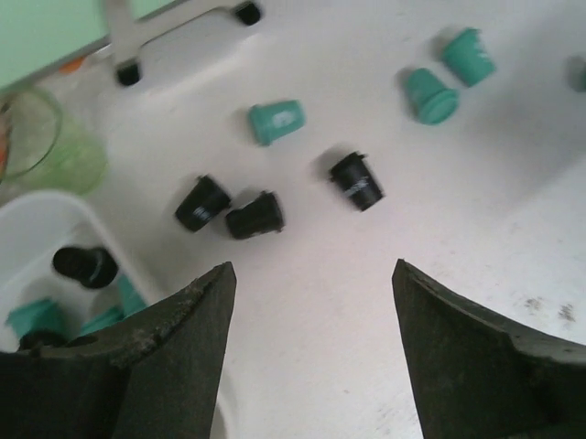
Prompt: To drag the black coffee capsule @ (x=351, y=174) away from the green cup @ (x=467, y=57), should I pull it leftward in the picture?
Response: yes

Prompt: If every pixel's x is replaced by image width minus x, does the black coffee capsule @ (x=351, y=174) then sit to the left or right of the green cup @ (x=467, y=57)?
Response: right

